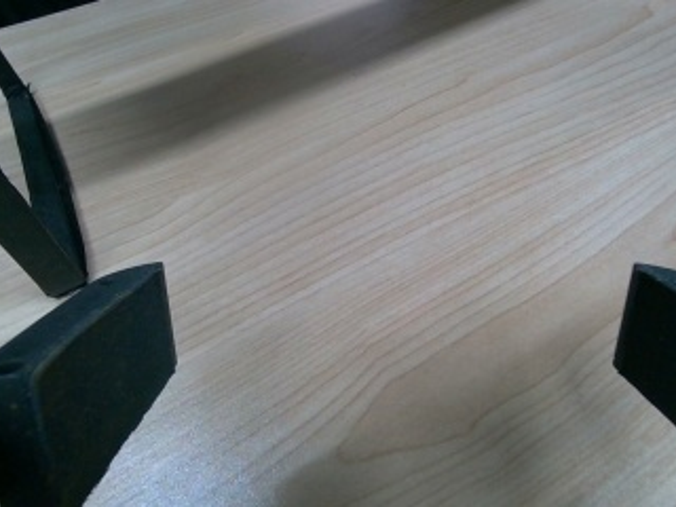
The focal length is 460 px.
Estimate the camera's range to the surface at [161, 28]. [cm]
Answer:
29.3 centimeters
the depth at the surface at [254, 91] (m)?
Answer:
0.217 meters
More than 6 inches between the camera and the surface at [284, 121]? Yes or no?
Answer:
Yes
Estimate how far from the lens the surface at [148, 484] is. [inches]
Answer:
4.0 inches
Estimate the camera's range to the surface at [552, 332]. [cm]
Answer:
11.3 centimeters
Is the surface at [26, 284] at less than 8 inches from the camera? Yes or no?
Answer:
Yes
